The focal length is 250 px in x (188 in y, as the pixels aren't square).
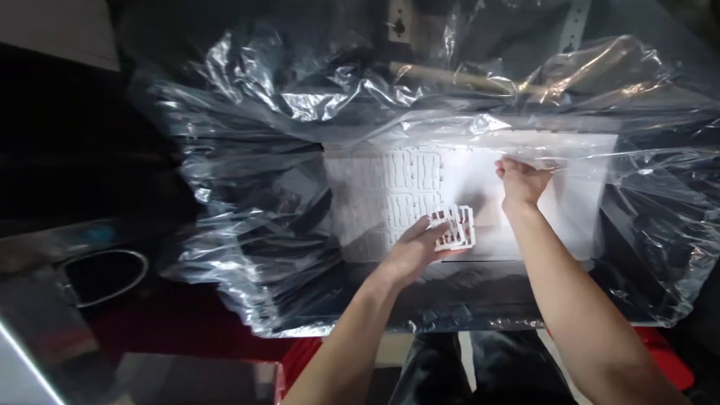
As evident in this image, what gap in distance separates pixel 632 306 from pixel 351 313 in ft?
1.234

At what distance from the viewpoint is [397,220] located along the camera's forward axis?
19.04 inches

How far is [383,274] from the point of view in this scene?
12.35 inches

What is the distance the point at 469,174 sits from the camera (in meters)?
0.414

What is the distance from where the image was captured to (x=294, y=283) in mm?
393

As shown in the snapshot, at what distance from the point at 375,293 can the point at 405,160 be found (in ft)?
0.906

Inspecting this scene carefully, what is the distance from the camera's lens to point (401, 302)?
0.342 metres

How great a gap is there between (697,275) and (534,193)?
0.833 feet

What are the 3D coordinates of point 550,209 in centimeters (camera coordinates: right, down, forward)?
(32.9, 1.3, 37.8)

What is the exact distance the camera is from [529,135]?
0.350 m

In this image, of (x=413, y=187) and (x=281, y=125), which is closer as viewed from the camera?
(x=281, y=125)

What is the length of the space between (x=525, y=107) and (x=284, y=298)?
409 mm

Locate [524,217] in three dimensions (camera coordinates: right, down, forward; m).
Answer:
(0.186, 0.023, 0.260)

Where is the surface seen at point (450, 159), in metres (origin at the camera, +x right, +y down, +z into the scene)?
(0.142, -0.098, 0.416)

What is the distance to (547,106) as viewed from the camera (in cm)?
19.3

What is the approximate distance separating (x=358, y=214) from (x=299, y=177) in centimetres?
17.0

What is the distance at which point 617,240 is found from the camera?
29.1 centimetres

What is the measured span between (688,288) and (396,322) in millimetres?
388

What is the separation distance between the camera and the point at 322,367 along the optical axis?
265mm
